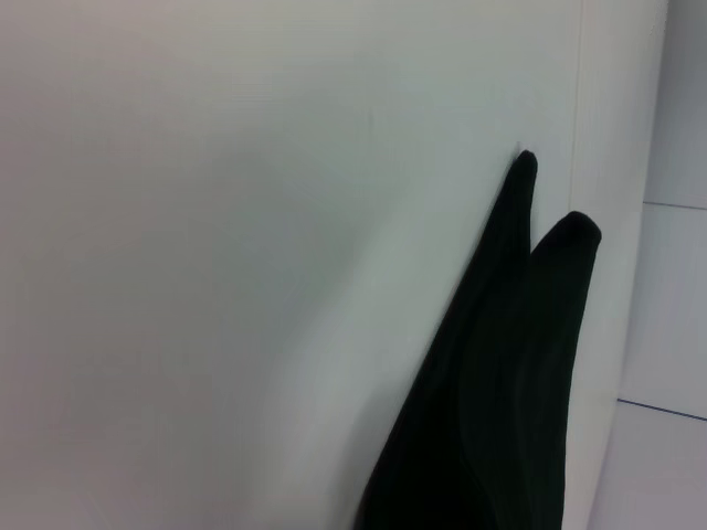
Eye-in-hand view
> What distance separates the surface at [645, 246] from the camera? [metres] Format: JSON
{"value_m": 1.115}
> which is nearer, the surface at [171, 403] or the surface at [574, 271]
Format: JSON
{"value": "surface at [171, 403]"}
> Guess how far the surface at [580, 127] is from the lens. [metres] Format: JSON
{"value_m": 0.416}
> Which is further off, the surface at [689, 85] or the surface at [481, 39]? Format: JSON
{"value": "surface at [689, 85]"}
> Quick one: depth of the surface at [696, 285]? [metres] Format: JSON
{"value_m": 1.101}
